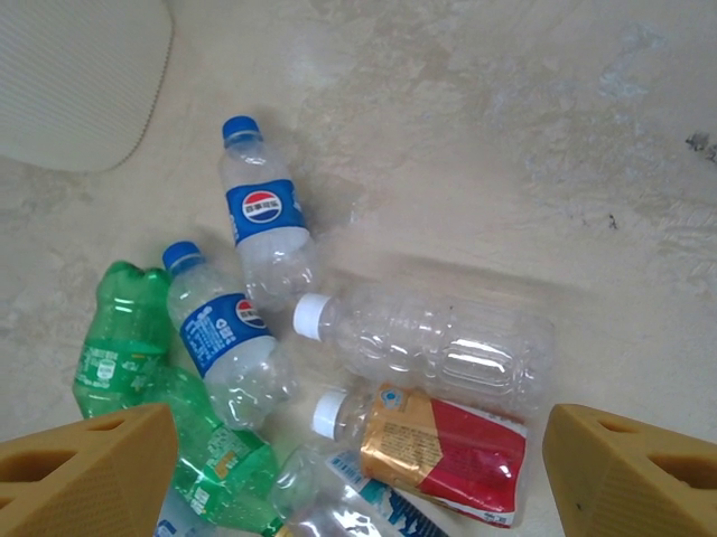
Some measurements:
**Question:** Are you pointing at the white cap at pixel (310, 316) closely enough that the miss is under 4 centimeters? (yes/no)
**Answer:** No.

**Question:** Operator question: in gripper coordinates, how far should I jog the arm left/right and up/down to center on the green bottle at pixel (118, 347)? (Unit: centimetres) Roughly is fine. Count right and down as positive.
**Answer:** -18, 13

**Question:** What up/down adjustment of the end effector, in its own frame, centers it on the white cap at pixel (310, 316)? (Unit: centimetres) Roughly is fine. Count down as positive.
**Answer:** 9

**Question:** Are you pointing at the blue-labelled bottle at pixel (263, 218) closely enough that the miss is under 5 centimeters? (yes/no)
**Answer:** No.

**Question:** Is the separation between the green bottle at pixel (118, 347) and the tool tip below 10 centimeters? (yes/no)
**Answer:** No.

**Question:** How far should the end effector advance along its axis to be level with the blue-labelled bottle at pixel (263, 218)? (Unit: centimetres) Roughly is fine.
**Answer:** 22

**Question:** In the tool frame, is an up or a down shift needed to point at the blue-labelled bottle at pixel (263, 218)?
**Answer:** down

